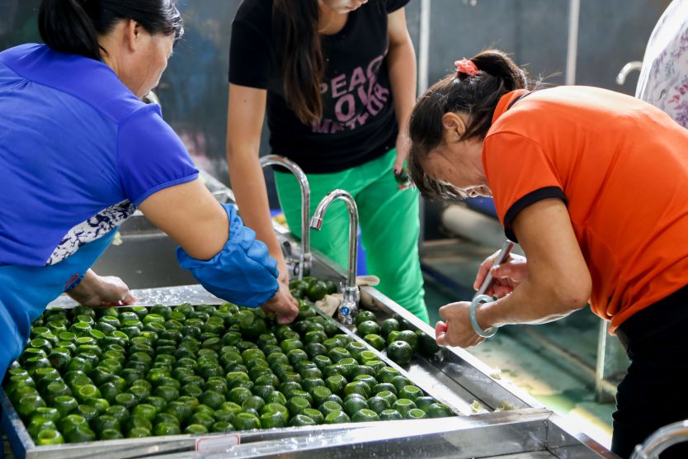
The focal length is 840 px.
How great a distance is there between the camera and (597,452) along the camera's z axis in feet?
5.38

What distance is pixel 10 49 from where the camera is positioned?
2.10 metres

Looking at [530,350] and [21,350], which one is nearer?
[21,350]

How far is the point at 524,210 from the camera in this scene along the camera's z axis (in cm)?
167

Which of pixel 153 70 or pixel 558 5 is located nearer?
pixel 153 70

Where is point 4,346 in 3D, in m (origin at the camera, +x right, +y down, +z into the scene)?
(-0.77, 0.27, 1.90)

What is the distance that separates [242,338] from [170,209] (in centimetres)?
57

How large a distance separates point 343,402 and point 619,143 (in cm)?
84

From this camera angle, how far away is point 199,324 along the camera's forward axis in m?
2.43

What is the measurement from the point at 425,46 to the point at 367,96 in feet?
9.25

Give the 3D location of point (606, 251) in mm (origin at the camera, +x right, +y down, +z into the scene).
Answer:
(561, 47, 1785)

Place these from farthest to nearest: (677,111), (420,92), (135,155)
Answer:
1. (420,92)
2. (677,111)
3. (135,155)

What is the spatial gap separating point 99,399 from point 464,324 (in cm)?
88

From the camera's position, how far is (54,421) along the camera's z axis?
1.76 meters

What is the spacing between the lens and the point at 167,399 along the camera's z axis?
192 cm

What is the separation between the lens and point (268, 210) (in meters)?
2.90

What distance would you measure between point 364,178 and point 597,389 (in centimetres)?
179

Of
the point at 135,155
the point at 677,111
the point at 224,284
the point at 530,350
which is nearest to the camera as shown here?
the point at 135,155

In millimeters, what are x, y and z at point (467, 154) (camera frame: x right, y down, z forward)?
(283, -171, 1915)

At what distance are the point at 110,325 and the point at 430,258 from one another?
4.31m

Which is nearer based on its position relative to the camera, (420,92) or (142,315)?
(142,315)

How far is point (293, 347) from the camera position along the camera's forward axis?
7.40ft

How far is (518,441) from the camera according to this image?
1778 mm
